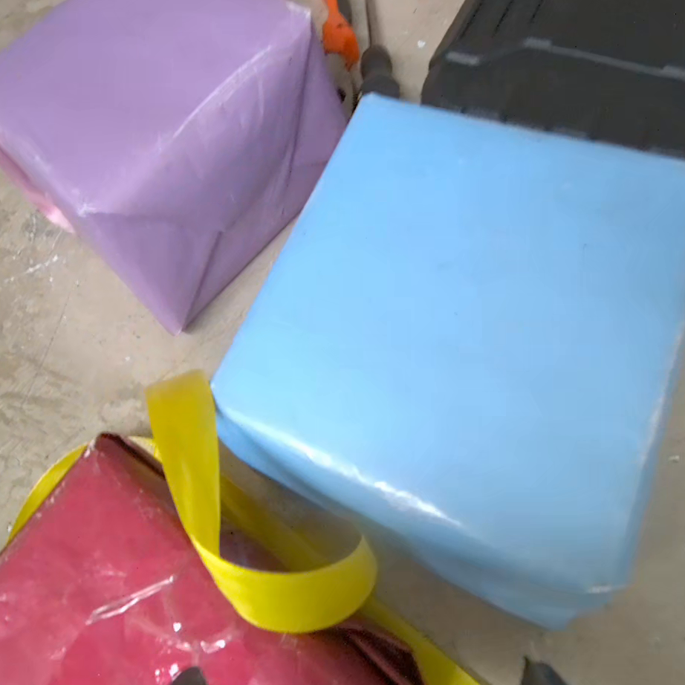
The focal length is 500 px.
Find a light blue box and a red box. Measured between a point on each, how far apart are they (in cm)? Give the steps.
Light blue box: pixel (445, 380), depth ≈ 14.5 cm
Red box: pixel (98, 609), depth ≈ 14.0 cm
Offset across the image ≈ 11.5 cm
Depth offset = 14.5 − 14.0 = 0.5 cm
Total distance = √(offset across the image² + depth offset²) = √(11.5² + 0.5²) = 11.5 cm
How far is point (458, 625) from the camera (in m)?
0.194
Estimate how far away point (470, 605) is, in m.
0.196
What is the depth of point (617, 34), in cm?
19.5
